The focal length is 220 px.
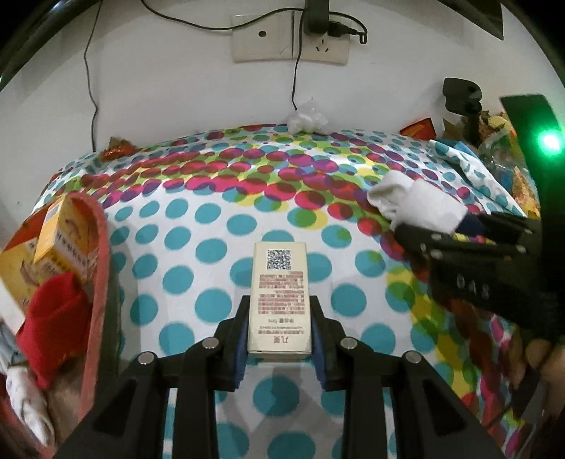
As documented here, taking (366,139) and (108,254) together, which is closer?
(108,254)

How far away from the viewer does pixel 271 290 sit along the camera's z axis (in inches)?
4.06

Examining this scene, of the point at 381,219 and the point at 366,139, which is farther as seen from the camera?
the point at 366,139

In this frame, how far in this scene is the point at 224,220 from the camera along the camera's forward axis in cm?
17.7

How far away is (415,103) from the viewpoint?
0.281 metres

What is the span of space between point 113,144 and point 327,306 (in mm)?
416

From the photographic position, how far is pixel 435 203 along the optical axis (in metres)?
0.132

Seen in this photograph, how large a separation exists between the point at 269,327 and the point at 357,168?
21.4 cm

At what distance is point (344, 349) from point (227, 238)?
12.1cm

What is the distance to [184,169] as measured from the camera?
23.4 cm

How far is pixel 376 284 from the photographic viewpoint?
0.453ft

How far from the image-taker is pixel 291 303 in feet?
0.328

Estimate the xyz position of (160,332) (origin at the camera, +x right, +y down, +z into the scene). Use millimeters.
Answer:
(-75, 56, 115)

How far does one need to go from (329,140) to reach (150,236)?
25.9 centimetres

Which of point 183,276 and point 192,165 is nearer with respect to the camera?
point 183,276

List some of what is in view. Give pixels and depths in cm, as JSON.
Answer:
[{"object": "dotted bedsheet", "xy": [198, 226], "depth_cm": 17.4}, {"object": "slim cream carton", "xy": [279, 300], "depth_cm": 10.0}, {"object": "red-rimmed basket", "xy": [96, 282], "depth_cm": 9.2}]

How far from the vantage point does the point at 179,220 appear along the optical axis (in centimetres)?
17.7

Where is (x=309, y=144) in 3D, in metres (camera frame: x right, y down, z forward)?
(0.042, -0.134, 0.270)
